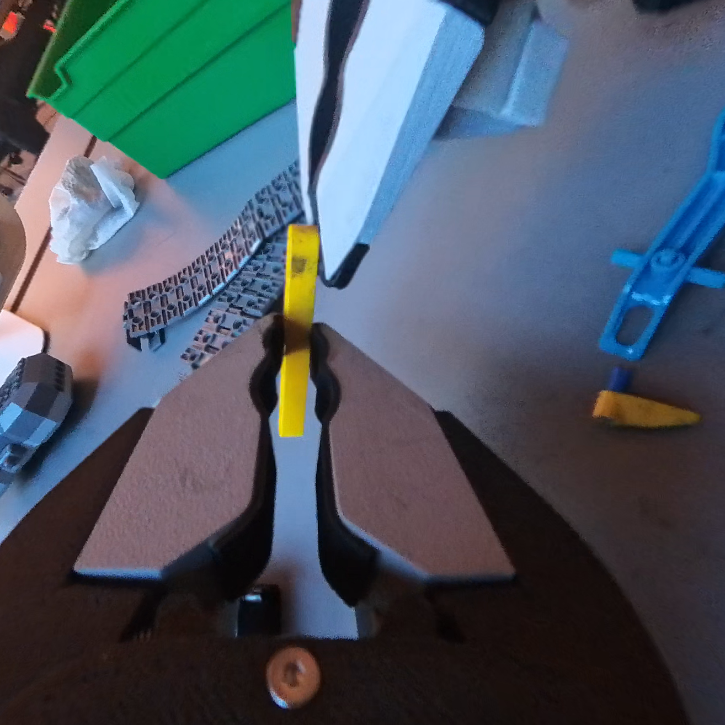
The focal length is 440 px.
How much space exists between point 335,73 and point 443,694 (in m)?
0.13

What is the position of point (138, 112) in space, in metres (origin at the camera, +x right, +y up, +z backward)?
(-0.156, 0.172, -0.286)

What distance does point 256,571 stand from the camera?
0.07 metres

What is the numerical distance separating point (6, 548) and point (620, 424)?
151mm

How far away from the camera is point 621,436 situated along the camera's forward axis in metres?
0.14

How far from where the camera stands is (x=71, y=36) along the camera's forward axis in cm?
30.0

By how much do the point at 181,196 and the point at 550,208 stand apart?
26.2 centimetres

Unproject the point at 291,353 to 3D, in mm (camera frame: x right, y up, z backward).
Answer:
(-23, 3, -136)

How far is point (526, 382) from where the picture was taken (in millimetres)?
161

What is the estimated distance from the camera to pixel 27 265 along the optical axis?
0.43 meters

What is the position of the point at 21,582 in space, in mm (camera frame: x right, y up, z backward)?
(-49, -31, -56)

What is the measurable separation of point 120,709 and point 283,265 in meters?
0.20

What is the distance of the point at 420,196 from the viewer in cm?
21.4

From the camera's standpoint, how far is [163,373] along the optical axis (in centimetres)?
25.4

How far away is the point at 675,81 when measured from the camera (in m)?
0.18

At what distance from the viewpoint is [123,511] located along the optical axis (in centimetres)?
6.8
